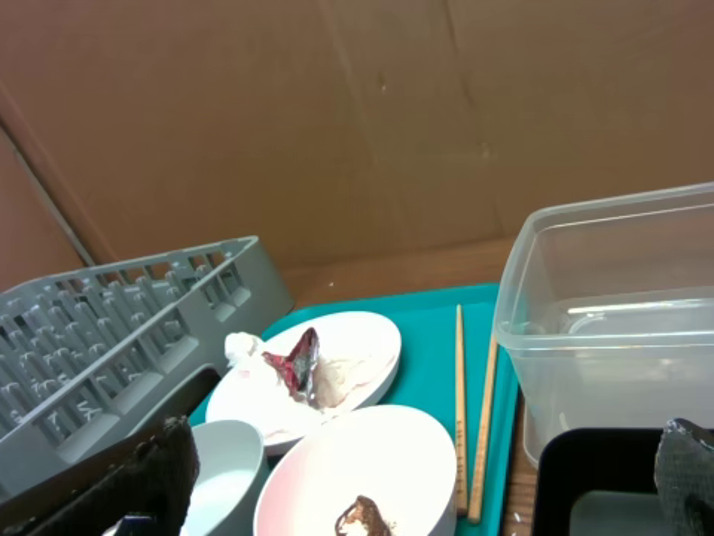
Homework: given the wrist camera view, must the robot's hand move up or down to point directly at the black tray at [595, 459]?
A. down B. up
Answer: A
Is the plate at [357, 332] located on the left relative to the gripper in this image?
A. No B. Yes
Answer: B
So is the black tray at [595, 459] left of the fingers, or right of them?
A. right B. left
Answer: A
How much more must the gripper move forward for its fingers to be level with the teal tray at [420, 311]?
A. 14.5 cm B. 37.7 cm C. 60.8 cm D. 23.4 cm
Answer: B
Determine if the end effector, advanced 27 cm along its pointing direction, would still be short of the plate at [357, 332].
A. No B. Yes
Answer: B
After going 5.3 cm forward, am I still short of the black tray at [595, 459]?
A. Yes B. No
Answer: A
